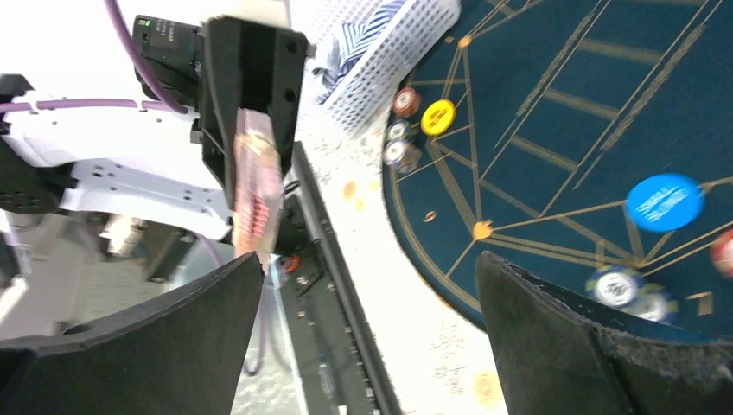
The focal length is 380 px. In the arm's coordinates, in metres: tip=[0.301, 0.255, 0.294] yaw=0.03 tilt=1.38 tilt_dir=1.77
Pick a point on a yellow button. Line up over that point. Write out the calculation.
Yellow button: at (438, 116)
Spot straight below the gripper: (572, 328)
Offset right in the picture ≈ -0.107 m
Offset up in the picture ≈ 0.295 m
Picture right, in the arm's axes = (cos(yaw), sin(yaw)) = (cos(0.03), sin(0.03)) = (1.000, 0.030)
Picture up, in the arm's axes = (-sin(yaw), cos(yaw)) = (-0.030, 1.000)
Move = offset right × picture right + offset up × picture up = -0.107 × (1.000, 0.030) + 0.295 × (-0.030, 1.000) = (-0.116, 0.292) m
New position = tip + move = (0.301, 0.255) + (-0.116, 0.292) = (0.185, 0.547) m
Distance to move = √((-0.116)² + 0.292²) = 0.314 m
Lined up before the move (within 0.02 m)? 0.314 ≥ 0.02, so no
